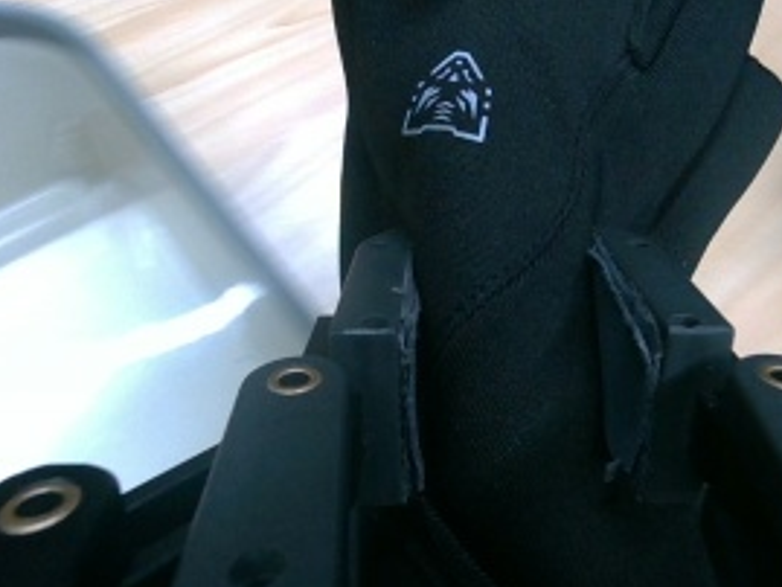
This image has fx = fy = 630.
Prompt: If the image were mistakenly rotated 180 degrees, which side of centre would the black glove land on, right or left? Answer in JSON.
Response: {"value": "left"}

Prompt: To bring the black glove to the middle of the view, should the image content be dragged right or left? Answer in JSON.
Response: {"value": "left"}

